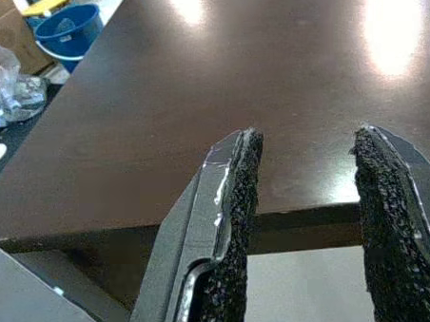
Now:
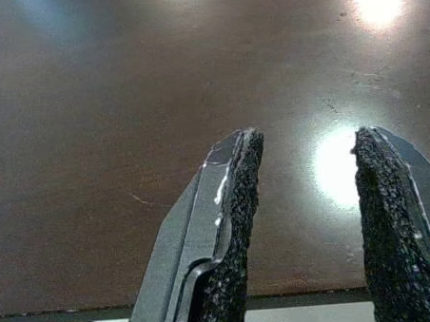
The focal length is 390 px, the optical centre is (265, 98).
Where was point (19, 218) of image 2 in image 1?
hidden
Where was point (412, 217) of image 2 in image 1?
on the gripper
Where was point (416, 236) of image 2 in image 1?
on the gripper
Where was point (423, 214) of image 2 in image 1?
on the gripper
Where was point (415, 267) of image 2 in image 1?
on the gripper
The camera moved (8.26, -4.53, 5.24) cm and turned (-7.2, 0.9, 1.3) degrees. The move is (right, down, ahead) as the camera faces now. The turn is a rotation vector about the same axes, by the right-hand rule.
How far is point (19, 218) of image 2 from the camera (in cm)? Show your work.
Match in image 1: hidden, so can't triangulate
Depth ≈ 18.9 cm
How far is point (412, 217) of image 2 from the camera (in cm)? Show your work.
Match in image 1: it moves with the camera, so can't triangulate
Depth ≈ 7.3 cm
